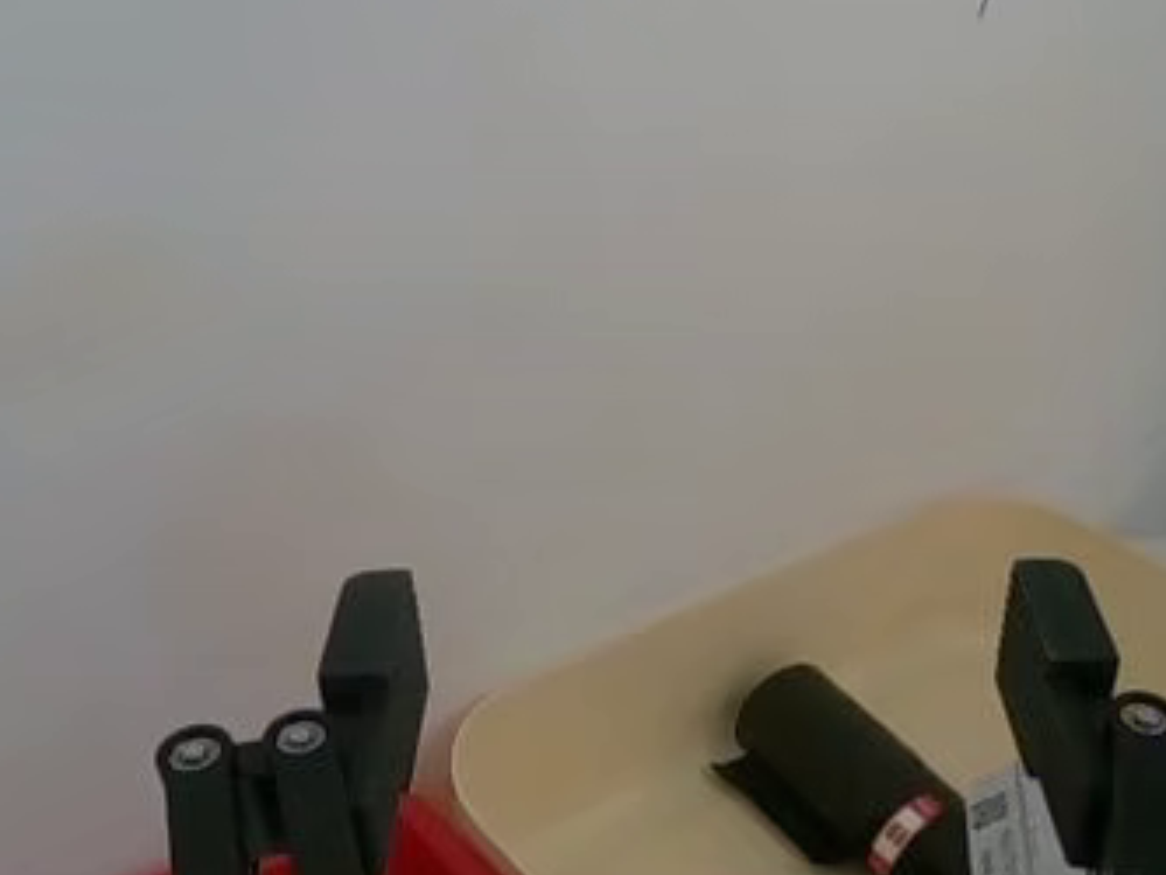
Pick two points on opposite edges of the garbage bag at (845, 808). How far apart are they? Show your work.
Real size: about 5.9 cm
Edge pixels: (806, 855), (902, 744)
Apparent size = sqrt((902 - 806)^2 + (855 - 744)^2) = 147 px
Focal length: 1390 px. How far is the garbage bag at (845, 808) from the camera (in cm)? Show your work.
Distance from the camera = focal length * real size / apparent size = 1390 * 5.9 / 147 = 55.8 cm
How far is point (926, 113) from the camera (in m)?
0.520
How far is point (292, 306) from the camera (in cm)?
36.2
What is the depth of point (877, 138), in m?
0.505
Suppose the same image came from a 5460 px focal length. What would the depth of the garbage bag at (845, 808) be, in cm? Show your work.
Distance from the camera = focal length * real size / apparent size = 5460 * 5.9 / 147 = 219.1 cm
